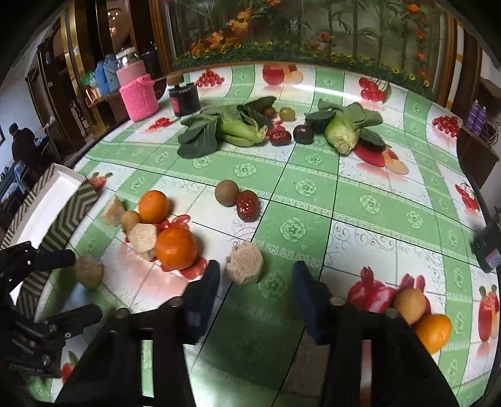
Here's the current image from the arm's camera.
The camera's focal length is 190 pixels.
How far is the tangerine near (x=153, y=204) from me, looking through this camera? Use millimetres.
Roughly 155 millimetres from the viewpoint.

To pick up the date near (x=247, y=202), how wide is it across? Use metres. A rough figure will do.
About 0.02 metres across.

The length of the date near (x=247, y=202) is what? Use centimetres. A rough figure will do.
3 centimetres end to end.

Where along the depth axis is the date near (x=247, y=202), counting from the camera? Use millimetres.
156 millimetres.

